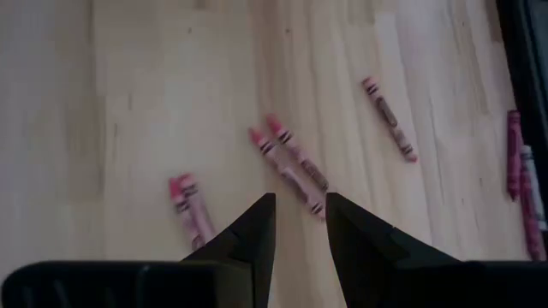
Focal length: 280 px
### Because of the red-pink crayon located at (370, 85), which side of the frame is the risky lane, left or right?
right

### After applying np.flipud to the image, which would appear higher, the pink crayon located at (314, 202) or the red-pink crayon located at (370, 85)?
the pink crayon

